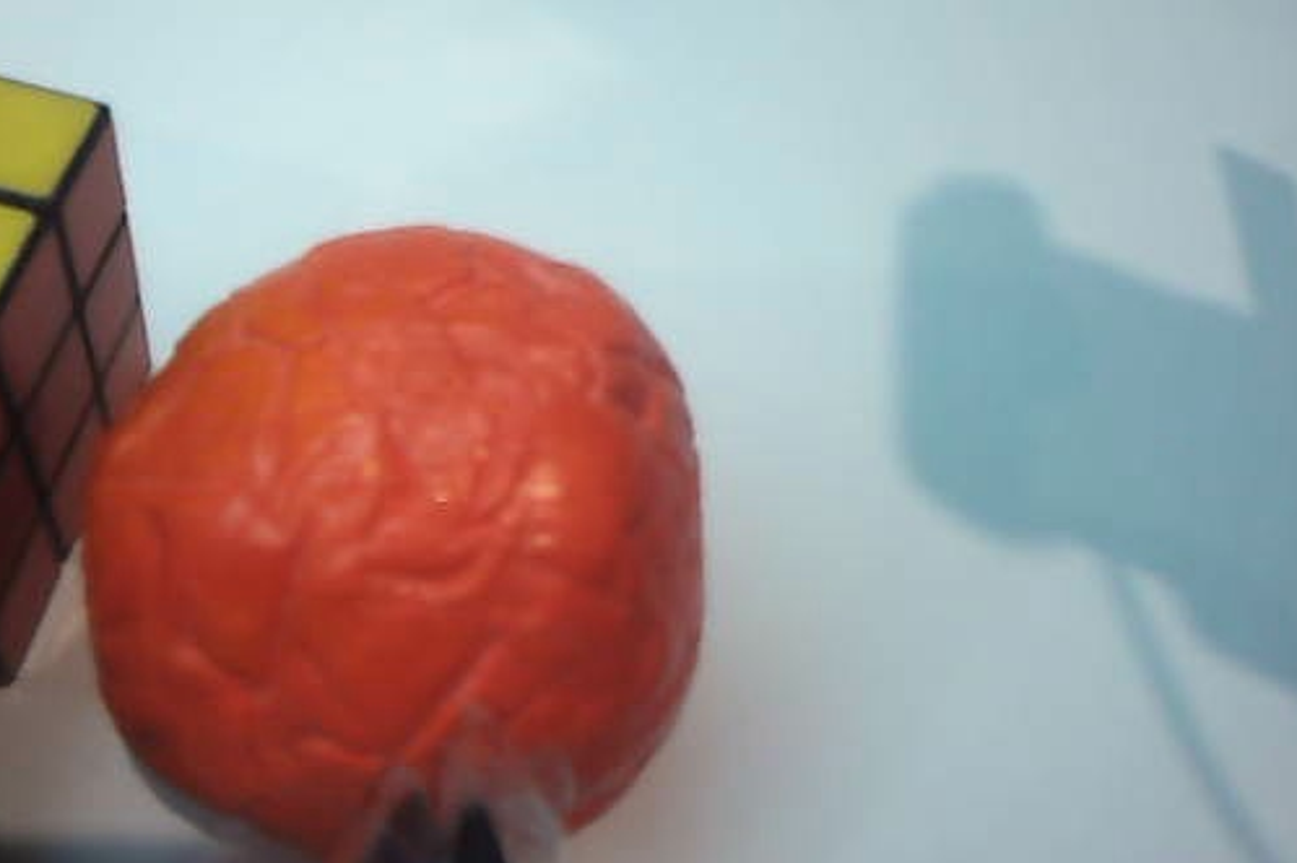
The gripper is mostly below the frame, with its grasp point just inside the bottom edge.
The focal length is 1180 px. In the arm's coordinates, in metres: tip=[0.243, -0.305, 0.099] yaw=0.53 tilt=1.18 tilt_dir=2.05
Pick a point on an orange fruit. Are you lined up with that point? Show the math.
Orange fruit: pixel (393, 513)
Going straight down, the gripper lands: below the image
Gap right in the image ≈ -0.007 m
Gap up in the image ≈ 0.030 m
Image right, in the arm's axes = (cos(yaw), sin(yaw)) = (cos(0.53), sin(0.53)) = (0.863, 0.506)
Image up, in the arm's axes = (-sin(yaw), cos(yaw)) = (-0.506, 0.863)
Move = gap right × image right + gap up × image up = -0.007 × (0.863, 0.506) + 0.030 × (-0.506, 0.863) = (-0.021, 0.022) m
New position = tip + move = (0.243, -0.305) + (-0.021, 0.022) = (0.222, -0.283) m
Distance to move = √((-0.021)² + 0.022²) = 0.030 m
Lined up (within 0.02 m)? 0.030 ≥ 0.02, so no
